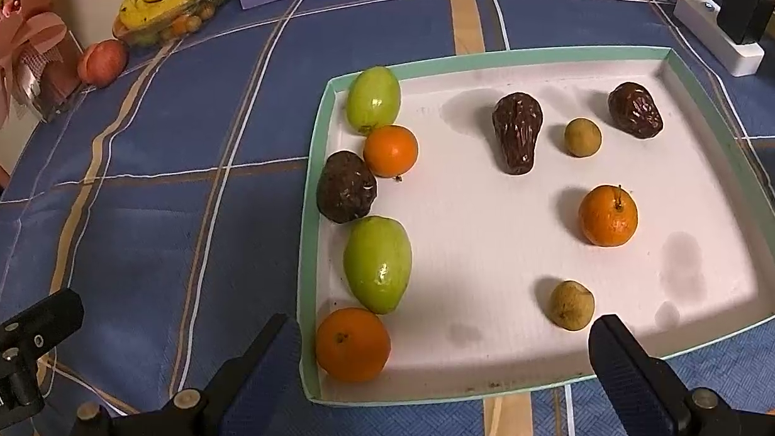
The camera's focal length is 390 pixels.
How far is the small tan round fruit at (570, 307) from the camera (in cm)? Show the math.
Real size: about 2.4 cm
Edges: (561, 327), (582, 285)
Size in the image = sqrt((582 - 561)^2 + (327 - 285)^2) = 47 px
Distance from the camera = focal length * real size / size in the image = 390 * 2.4 / 47 = 19.9 cm
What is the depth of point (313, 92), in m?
0.312
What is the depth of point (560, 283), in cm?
20.8
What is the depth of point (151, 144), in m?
0.313
